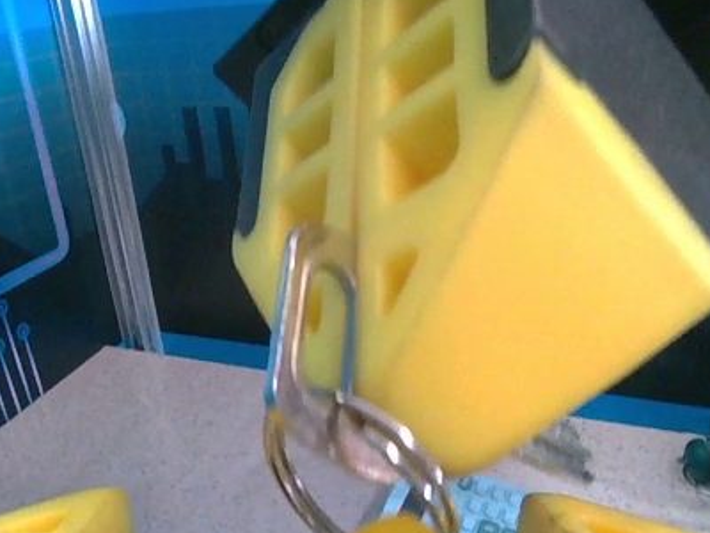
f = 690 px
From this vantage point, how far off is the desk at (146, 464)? 66.8 cm
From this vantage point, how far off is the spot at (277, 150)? 9.5 cm
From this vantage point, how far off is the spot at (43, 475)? 65.7 cm
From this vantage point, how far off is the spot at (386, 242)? 7.0 cm
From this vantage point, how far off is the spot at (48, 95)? 76.5 cm
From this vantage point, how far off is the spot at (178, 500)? 61.8 cm
